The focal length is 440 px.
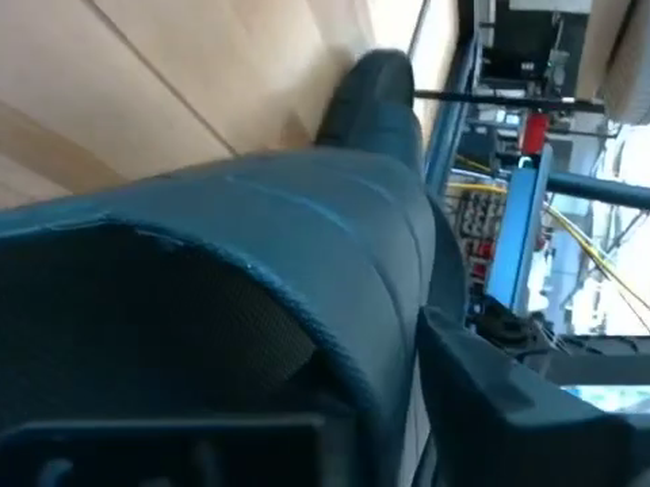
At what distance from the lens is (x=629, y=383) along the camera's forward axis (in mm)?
389

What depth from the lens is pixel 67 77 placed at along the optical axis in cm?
11.6

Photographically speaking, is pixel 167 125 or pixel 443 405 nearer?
pixel 443 405

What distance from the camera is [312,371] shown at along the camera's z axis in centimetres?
7.0

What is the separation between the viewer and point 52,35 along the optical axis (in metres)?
0.111

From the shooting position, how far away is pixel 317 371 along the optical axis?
6.9cm

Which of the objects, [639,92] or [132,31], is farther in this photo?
[639,92]

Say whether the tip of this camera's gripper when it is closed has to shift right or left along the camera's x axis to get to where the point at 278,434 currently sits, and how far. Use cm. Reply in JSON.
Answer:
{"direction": "left", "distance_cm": 2.2}

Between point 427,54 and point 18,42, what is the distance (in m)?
0.378

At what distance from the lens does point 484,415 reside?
0.207 feet

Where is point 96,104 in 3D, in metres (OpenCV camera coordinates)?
(-0.063, -0.038, 0.126)

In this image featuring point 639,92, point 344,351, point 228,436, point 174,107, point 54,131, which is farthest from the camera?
point 639,92

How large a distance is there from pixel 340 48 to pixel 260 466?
0.822 ft

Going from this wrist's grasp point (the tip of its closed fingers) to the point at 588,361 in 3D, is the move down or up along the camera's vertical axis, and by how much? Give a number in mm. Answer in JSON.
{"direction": "down", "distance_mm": 89}

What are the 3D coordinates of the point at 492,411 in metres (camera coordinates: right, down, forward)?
(0.024, 0.024, 0.060)

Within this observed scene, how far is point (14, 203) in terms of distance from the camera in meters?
0.112

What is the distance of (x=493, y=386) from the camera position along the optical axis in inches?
2.50

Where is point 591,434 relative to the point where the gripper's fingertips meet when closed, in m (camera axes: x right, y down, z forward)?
(0.006, -0.002, -0.069)

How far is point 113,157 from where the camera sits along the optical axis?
0.134 metres

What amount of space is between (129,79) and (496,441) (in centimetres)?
13.3

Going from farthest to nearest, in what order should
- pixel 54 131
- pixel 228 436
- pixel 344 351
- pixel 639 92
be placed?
pixel 639 92 > pixel 54 131 > pixel 344 351 > pixel 228 436

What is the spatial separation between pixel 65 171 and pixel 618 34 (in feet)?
0.922

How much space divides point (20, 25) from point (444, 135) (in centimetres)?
46.0

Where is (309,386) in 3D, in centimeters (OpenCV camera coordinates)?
(-0.2, 2.1, 6.5)

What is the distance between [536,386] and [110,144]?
0.416 ft

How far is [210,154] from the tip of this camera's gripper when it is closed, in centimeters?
10.4

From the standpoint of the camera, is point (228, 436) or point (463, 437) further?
point (463, 437)
